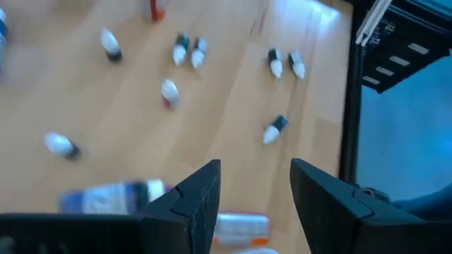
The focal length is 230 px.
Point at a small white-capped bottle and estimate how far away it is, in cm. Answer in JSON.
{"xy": [275, 63], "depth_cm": 35.9}
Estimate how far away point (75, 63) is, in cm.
30.1
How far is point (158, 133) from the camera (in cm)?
29.4
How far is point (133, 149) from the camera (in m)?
0.281
